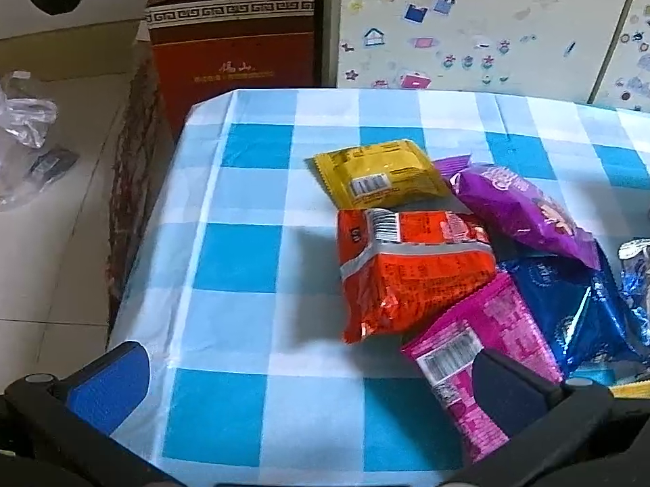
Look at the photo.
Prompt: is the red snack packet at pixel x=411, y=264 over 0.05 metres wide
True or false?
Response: True

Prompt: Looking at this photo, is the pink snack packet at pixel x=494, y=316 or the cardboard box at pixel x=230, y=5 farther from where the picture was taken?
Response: The cardboard box is farther.

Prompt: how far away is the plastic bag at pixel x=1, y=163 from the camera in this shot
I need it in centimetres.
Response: That's 66.9 centimetres.

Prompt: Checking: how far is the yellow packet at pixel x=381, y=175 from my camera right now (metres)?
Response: Close to 0.355 metres.

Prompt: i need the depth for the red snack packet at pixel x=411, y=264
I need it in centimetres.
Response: I'd estimate 27.1 centimetres.

